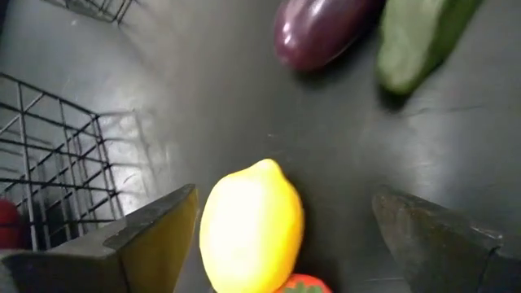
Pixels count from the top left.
<question>Is the lemon offset to the left relative to the end effector?</question>
<answer>yes</answer>
<question>If the camera-carrying gripper advances 10 mm, do the fingertips stop short of the point even with the cucumber?</question>
<answer>yes</answer>
<question>Horizontally in the photo, is the path from the cucumber to the lemon to the right or to the left?</question>
<answer>left</answer>
<question>To bring the eggplant to the cucumber, is the motion to the right or to the left in the image?</question>
<answer>right</answer>
<question>with the lemon as reference, is the eggplant up or down in the image</question>
<answer>up</answer>
<question>Judging by the image, which way, down or up, should the cucumber go to reach the lemon?</question>
<answer>down</answer>
